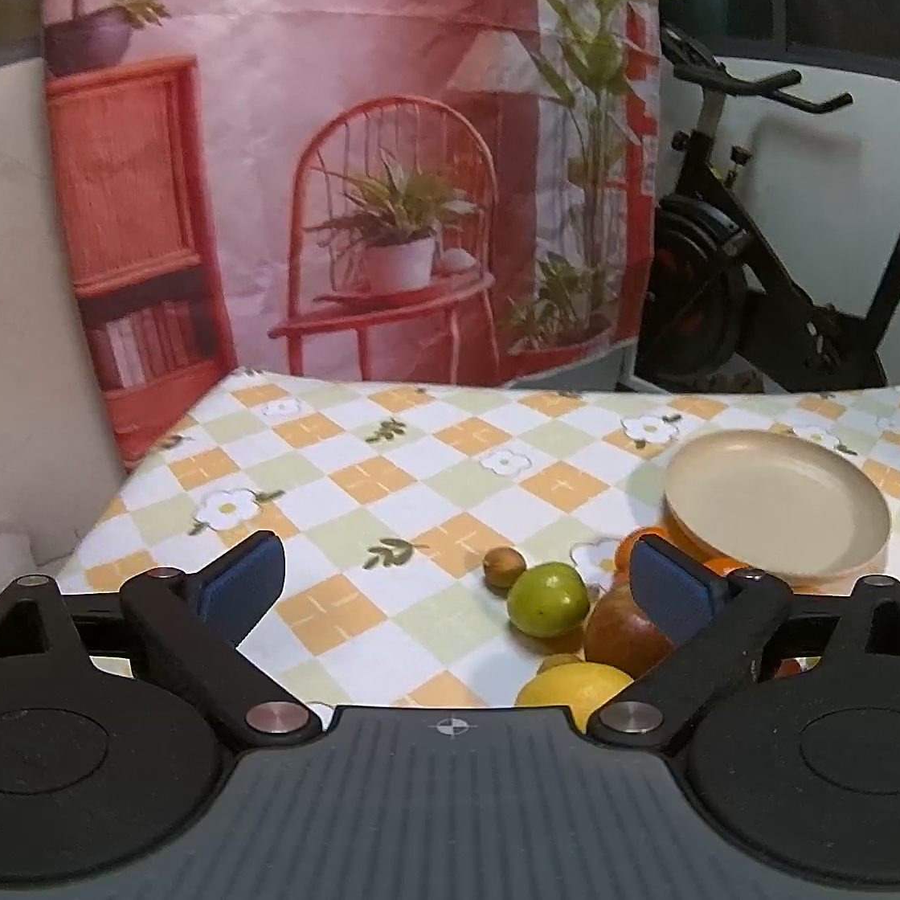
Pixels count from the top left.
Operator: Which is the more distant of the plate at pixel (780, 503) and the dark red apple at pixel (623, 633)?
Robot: plate
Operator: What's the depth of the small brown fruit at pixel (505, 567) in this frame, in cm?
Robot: 38.0
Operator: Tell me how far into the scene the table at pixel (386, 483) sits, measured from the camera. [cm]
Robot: 50.0
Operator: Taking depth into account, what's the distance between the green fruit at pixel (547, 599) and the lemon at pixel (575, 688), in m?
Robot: 0.075
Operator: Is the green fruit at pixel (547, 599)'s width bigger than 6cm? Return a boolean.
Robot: false
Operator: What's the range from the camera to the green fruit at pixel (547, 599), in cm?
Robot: 33.1
